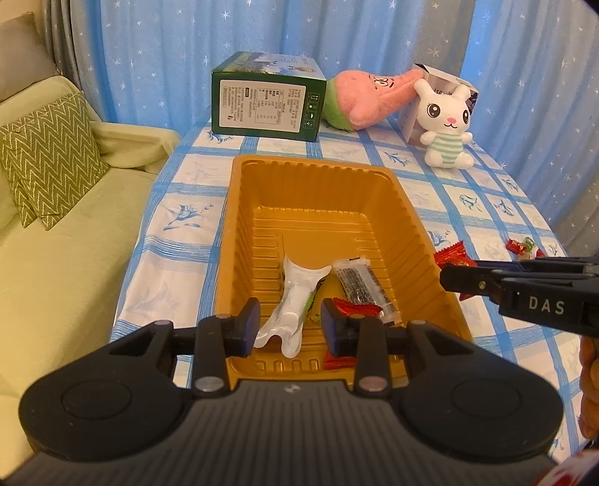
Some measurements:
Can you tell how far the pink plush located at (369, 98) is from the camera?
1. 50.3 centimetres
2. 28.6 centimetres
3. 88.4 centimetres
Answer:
1
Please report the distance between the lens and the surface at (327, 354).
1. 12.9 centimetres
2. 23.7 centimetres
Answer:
2
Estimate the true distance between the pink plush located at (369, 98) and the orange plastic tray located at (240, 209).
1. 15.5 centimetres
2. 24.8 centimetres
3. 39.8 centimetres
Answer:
3
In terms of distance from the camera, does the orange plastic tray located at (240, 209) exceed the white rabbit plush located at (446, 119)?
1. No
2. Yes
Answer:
1
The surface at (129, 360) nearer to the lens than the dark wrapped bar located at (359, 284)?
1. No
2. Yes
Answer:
2
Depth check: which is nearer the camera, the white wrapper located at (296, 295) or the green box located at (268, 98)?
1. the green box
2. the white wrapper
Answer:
2
